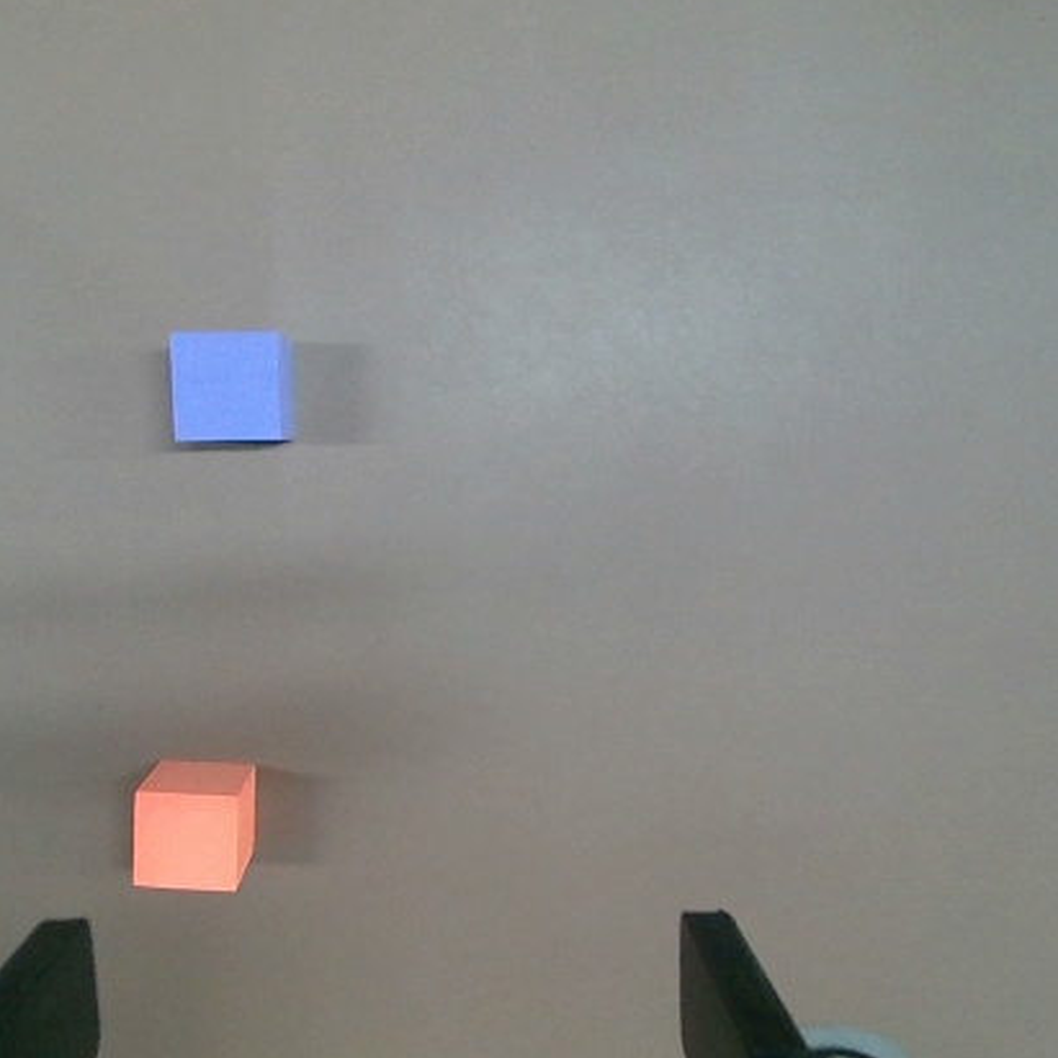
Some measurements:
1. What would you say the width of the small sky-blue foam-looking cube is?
6.5 centimeters
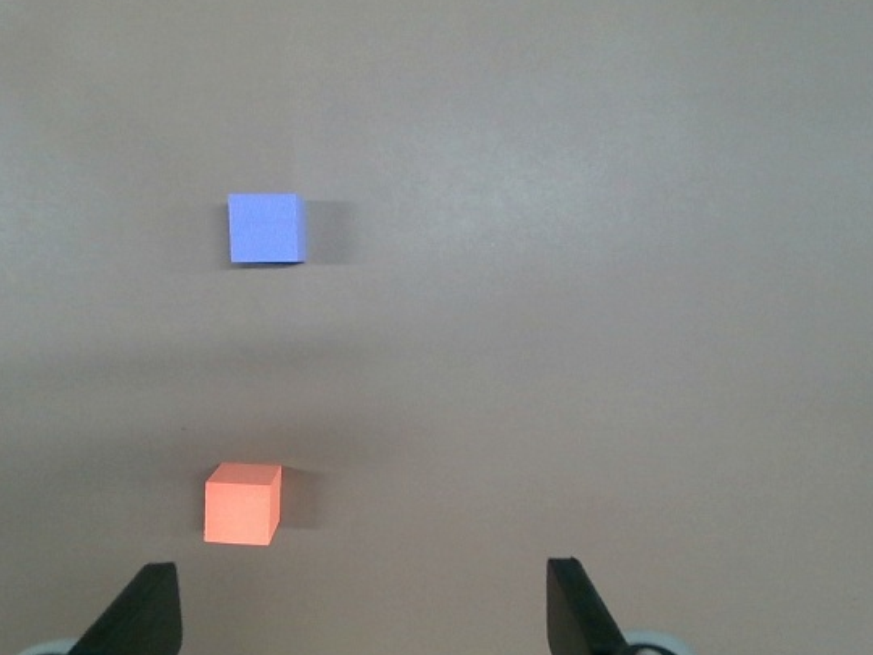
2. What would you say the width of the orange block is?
6.8 centimeters
